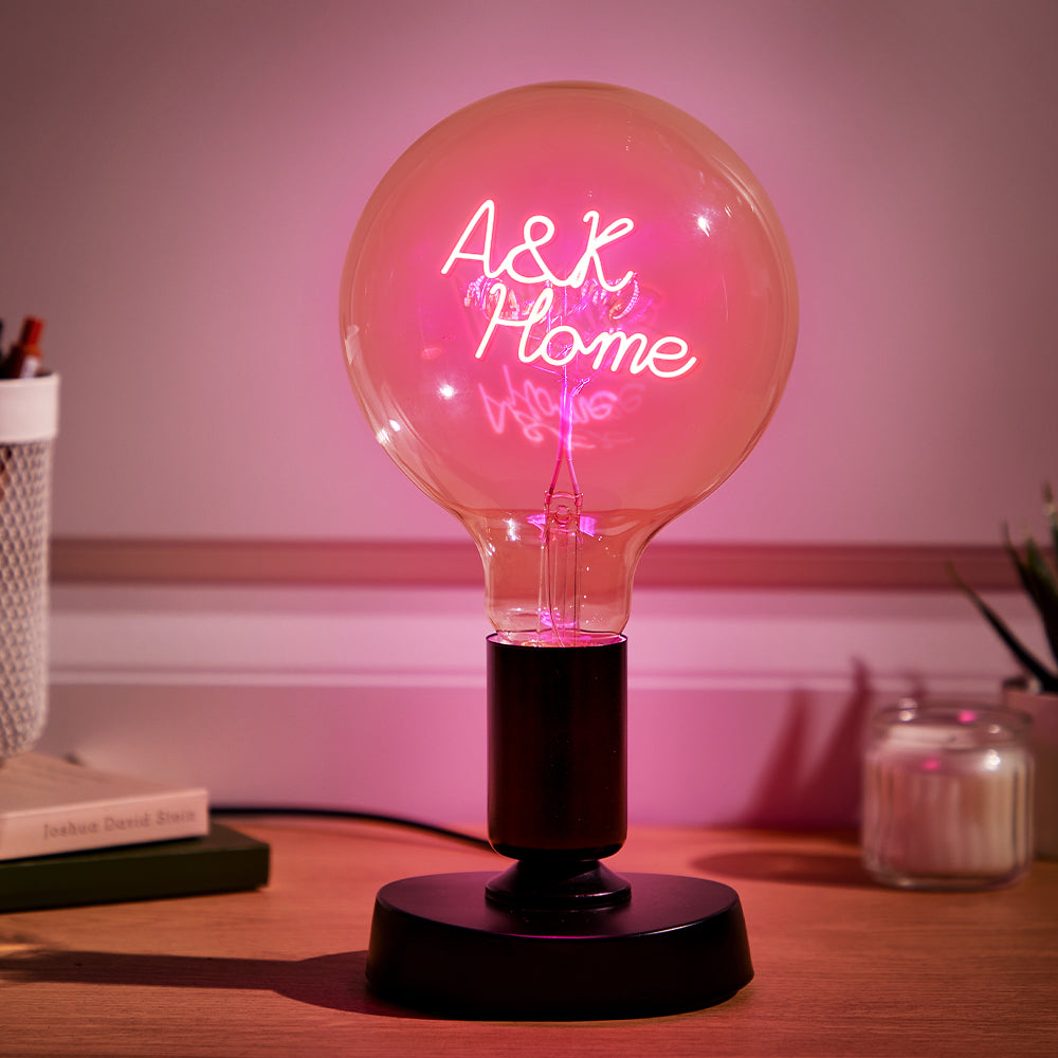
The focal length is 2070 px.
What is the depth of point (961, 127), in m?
0.877
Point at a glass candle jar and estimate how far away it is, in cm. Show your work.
Position in the image: (948, 796)
Edge pixels: (946, 705), (948, 887)
Apparent size = sqrt((948 - 946)^2 + (887 - 705)^2) = 182 px
True size: about 6.9 cm
Depth = focal length * true size / apparent size = 2070 * 6.9 / 182 = 78.5 cm
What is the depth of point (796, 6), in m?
0.874
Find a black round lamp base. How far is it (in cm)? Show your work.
Position in the image: (558, 951)
Edge pixels: (370, 951), (748, 951)
Apparent size = 748 - 370 = 378 px
True size: about 12.0 cm
Depth = focal length * true size / apparent size = 2070 * 12.0 / 378 = 65.7 cm
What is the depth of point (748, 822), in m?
0.877
